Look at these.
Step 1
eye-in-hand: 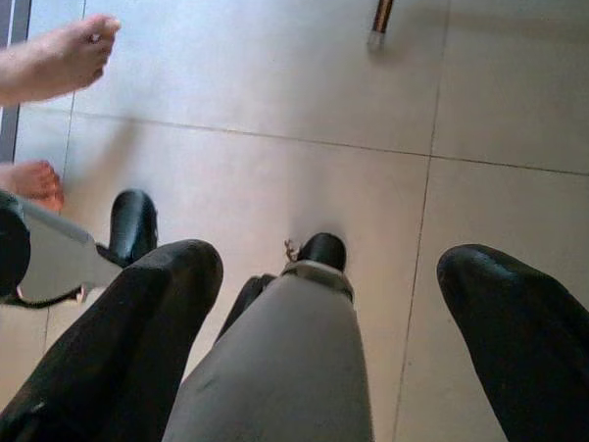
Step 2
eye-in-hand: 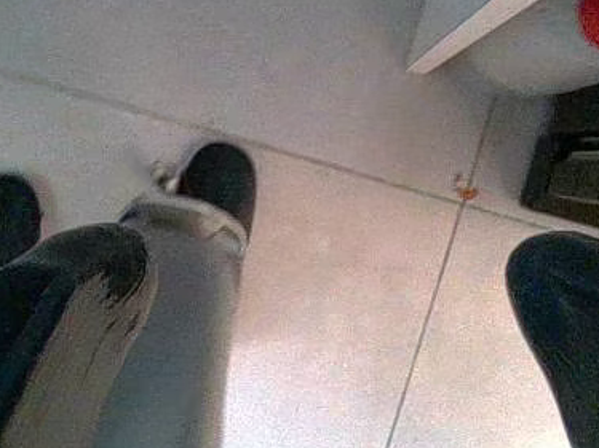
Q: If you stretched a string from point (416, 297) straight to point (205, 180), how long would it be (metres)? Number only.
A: 0.230
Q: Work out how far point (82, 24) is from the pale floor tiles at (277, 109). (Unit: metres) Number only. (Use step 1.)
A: 0.278
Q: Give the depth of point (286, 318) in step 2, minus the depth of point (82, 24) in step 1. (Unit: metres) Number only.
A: 0.120
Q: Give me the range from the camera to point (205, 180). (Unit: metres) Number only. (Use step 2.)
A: 0.578
